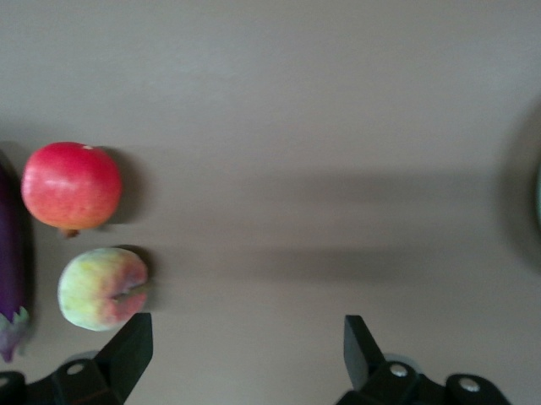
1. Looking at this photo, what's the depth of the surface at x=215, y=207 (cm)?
32.9 centimeters.
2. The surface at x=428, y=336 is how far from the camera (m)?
0.344 meters.
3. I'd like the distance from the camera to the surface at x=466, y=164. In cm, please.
30.3 centimeters.
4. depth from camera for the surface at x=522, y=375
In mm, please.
345 millimeters.
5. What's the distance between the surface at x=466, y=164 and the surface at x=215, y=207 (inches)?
9.5 inches.
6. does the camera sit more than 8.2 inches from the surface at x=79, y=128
Yes.
